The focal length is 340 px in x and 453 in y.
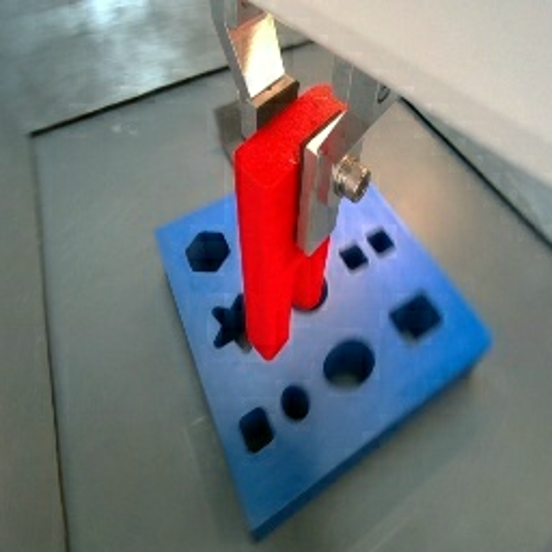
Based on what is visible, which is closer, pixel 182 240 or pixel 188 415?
pixel 188 415

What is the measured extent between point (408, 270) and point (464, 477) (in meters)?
0.140

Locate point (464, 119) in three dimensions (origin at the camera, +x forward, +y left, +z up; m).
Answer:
(0.065, -0.038, 0.023)

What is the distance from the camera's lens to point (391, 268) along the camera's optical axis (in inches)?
12.55

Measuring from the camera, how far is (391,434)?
292 millimetres

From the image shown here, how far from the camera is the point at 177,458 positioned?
0.289m

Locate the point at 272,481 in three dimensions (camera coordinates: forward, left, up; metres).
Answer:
(0.234, -0.002, -0.106)

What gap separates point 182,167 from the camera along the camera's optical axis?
464mm

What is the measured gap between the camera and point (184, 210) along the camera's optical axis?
0.426m

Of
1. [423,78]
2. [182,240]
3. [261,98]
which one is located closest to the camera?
[423,78]

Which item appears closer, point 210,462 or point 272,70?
point 272,70

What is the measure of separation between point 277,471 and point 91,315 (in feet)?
0.781

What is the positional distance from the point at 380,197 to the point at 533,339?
188mm

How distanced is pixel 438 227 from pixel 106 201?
41.9 centimetres

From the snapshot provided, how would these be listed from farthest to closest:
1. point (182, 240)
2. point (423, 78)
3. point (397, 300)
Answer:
point (182, 240) > point (397, 300) > point (423, 78)

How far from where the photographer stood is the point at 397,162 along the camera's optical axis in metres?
0.466

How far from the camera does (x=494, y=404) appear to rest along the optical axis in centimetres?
30.8

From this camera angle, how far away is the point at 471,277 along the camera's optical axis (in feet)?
1.234

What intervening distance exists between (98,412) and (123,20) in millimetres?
615

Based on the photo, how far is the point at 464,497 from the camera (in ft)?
0.896

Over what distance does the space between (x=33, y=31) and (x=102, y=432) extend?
663 mm

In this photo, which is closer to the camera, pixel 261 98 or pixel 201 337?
pixel 261 98

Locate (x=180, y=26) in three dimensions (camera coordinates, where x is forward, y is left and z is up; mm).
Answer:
(649, 173, 366)
